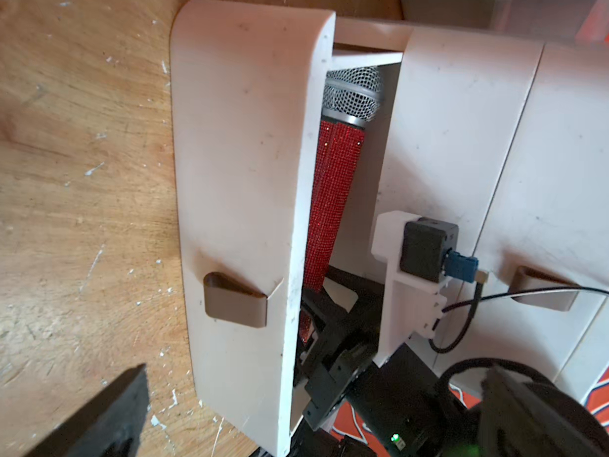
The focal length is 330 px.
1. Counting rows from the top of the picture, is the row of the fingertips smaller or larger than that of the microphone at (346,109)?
Larger.
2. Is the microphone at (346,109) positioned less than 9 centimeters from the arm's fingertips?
Nope.
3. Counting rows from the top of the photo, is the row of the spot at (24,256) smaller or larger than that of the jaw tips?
Smaller.
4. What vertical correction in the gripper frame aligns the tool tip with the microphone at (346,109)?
3.0 centimeters up.
